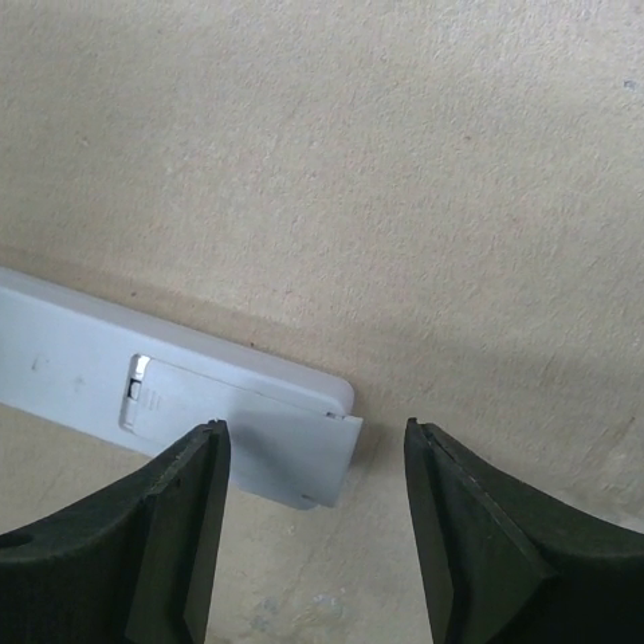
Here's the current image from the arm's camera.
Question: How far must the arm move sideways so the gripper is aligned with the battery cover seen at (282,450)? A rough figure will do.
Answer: left by 1 centimetre

